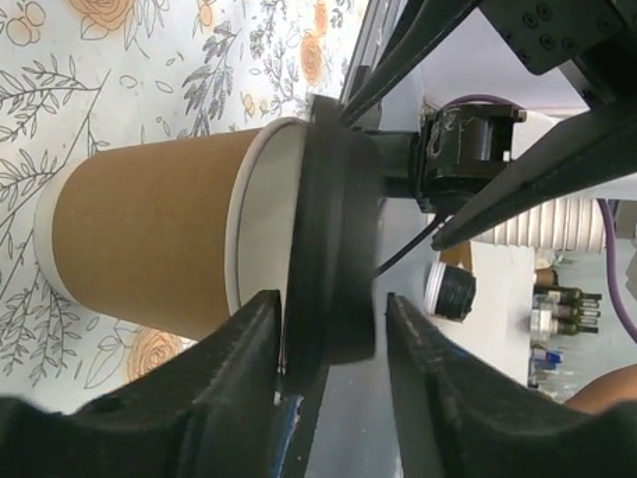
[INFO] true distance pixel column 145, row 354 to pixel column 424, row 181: 282 millimetres
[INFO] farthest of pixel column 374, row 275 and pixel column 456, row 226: pixel column 456, row 226
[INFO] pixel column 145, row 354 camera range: 262 millimetres
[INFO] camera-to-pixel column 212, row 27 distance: 297 millimetres
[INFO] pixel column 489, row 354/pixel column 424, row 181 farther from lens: pixel column 489, row 354
